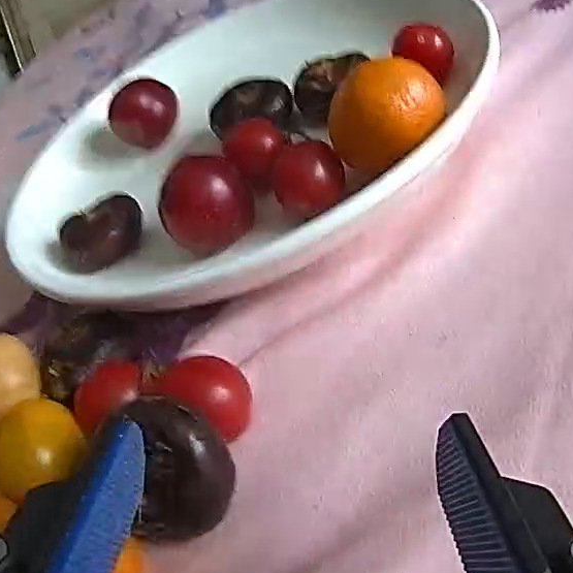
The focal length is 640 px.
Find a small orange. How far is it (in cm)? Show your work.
Pixel: (388, 105)
Endpoints: (337, 152), (426, 69)
Span in the image = sqrt((426 - 337)^2 + (152 - 69)^2) = 122 px
True span ≈ 4.5 cm
Distance = focal length * true span / span in the image = 640 * 4.5 / 122 = 23.6 cm
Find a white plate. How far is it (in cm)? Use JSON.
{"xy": [274, 36], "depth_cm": 38.0}
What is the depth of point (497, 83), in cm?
27.9
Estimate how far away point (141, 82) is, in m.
0.34
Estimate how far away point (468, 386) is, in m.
0.17
